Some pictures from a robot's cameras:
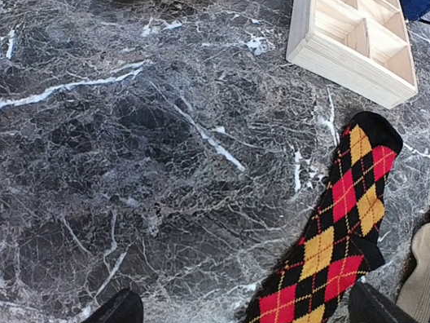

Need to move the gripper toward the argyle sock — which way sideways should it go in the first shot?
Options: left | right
right

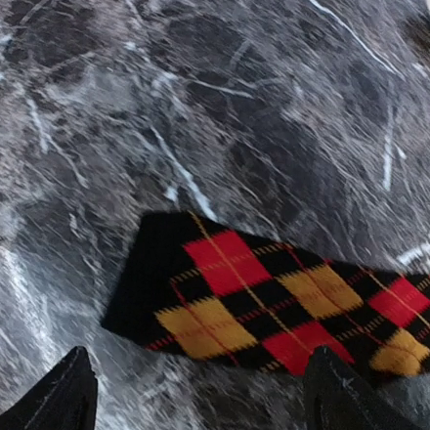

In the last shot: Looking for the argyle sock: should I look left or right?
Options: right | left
right

